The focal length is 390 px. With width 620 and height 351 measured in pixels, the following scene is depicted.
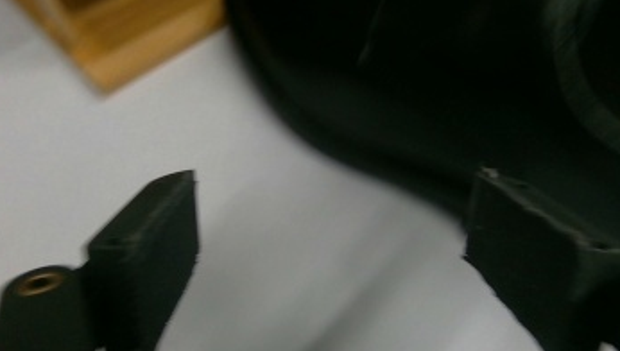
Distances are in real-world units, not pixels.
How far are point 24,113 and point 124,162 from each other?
7.0cm

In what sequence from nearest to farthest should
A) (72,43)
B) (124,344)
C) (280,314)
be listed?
(124,344), (280,314), (72,43)

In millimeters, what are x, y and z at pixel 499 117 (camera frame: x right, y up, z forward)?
(96, 30, 198)

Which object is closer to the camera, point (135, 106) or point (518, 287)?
point (518, 287)

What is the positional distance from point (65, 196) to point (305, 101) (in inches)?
5.08

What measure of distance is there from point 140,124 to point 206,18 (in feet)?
0.276

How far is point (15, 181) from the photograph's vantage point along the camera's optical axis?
189 millimetres

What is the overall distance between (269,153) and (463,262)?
0.107 m

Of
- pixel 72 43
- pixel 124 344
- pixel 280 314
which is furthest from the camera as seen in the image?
pixel 72 43

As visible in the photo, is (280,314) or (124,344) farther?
(280,314)

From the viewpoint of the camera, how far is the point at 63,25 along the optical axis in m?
0.231

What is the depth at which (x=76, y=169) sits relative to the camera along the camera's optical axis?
7.65 inches

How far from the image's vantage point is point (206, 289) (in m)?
0.168

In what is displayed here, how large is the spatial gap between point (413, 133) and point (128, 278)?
0.160 meters

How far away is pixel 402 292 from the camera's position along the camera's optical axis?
171 millimetres

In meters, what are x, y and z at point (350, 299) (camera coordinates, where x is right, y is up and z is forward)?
(0.017, -0.054, 0.169)

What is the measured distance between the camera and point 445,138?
0.195 m

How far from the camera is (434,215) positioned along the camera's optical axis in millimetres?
190

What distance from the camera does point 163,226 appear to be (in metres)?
0.076

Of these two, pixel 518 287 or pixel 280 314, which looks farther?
pixel 280 314

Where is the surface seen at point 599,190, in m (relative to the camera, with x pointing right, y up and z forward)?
(0.134, -0.007, 0.183)

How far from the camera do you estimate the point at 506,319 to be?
168 mm
